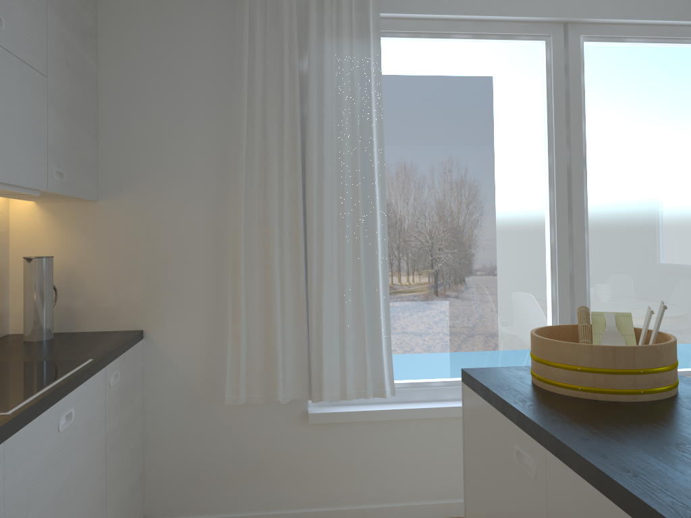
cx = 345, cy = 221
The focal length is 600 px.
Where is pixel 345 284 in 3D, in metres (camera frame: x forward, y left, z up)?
(2.77, 0.00, -0.29)

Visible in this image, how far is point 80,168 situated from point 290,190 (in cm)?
91

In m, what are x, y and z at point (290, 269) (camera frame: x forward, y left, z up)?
(2.78, 0.26, -0.22)

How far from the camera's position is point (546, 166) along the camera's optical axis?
10.2 feet

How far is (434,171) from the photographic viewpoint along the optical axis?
3.04 m

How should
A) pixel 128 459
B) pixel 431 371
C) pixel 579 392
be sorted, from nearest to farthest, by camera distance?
pixel 579 392 → pixel 128 459 → pixel 431 371

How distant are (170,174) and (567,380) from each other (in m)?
1.98

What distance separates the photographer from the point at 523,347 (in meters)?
3.06

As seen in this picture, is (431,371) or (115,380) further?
(431,371)

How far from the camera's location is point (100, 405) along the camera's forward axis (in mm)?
2112

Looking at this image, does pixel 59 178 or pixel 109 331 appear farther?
pixel 109 331

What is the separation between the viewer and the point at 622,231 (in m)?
3.14

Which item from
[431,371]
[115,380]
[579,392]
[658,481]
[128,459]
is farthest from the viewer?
[431,371]

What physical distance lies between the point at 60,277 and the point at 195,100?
102 centimetres

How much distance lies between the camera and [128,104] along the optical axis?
279cm

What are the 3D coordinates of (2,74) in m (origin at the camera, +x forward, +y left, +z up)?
(1.82, 1.05, 0.45)

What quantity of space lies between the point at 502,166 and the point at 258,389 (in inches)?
64.4

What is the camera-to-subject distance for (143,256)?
2780 millimetres

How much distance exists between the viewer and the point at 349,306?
2767 mm

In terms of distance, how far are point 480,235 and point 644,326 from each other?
52.9 inches

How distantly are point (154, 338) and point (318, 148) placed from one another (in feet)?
3.84

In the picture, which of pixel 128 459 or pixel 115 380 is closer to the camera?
pixel 115 380

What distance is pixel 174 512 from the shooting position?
2.77m
